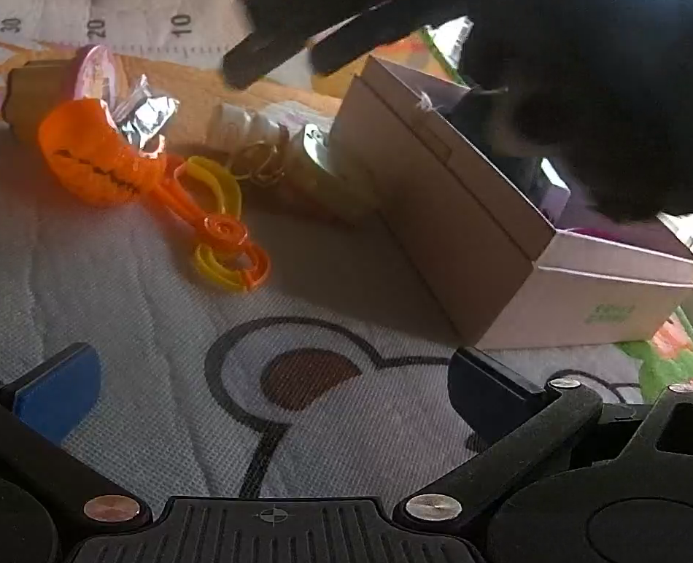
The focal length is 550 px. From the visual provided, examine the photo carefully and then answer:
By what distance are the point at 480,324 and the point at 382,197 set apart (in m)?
0.103

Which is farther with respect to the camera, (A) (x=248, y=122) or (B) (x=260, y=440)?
(A) (x=248, y=122)

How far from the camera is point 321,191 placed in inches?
10.25

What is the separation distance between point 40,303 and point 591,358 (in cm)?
27.5

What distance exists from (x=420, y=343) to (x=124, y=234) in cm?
13.1

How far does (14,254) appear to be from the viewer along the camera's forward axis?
0.165 meters

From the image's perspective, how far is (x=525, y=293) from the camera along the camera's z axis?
225mm

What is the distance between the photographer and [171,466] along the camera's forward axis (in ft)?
0.455

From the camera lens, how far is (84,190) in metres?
0.188

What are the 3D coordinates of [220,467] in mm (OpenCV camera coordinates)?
(-34, 54, 146)

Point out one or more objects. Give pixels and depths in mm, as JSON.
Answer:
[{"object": "orange toy scoop", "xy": [95, 160], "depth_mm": 180}, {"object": "cardboard box", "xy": [459, 203], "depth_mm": 254}, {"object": "foil packet", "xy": [145, 117], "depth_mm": 230}]

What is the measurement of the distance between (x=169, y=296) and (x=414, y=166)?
151 mm

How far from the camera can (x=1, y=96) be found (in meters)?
0.227

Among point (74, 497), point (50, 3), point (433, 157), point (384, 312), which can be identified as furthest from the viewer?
point (50, 3)

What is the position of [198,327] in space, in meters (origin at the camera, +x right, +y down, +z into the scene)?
(-0.051, 0.016, 0.184)

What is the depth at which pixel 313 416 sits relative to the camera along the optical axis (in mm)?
177

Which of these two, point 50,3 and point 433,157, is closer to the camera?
point 433,157

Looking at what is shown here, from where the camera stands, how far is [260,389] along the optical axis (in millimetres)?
176
